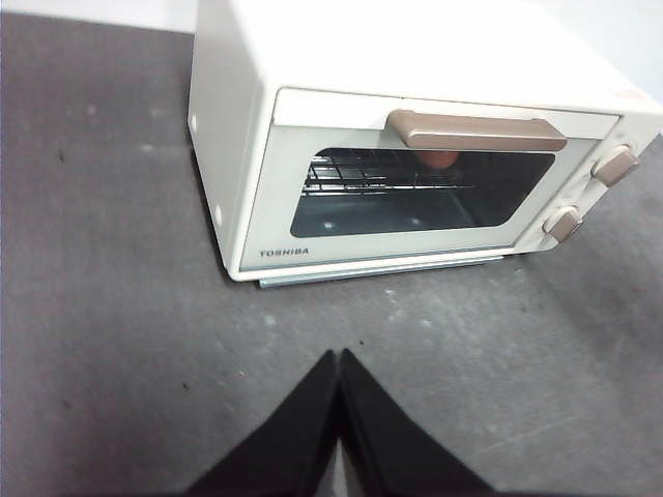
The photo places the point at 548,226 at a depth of 0.484 metres.
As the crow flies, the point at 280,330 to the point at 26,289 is 0.190 metres.
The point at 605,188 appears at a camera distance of 0.464 metres.
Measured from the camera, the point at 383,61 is 0.302 metres away.
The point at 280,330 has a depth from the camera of 0.389 metres.
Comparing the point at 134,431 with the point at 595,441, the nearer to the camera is the point at 134,431.
